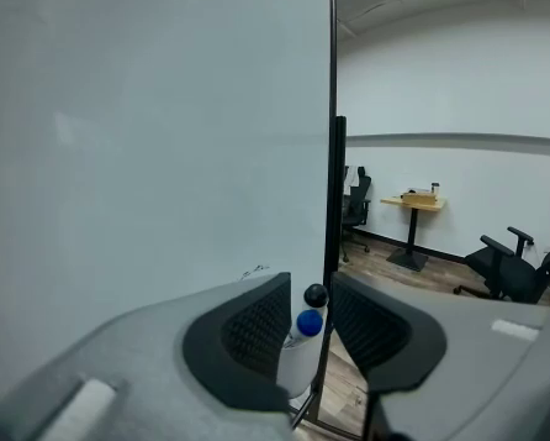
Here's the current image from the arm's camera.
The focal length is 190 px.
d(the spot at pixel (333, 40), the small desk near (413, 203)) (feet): 6.1
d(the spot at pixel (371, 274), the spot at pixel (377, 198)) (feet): 3.7
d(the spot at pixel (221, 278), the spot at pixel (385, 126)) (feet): 8.6
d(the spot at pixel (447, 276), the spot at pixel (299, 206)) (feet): 7.5
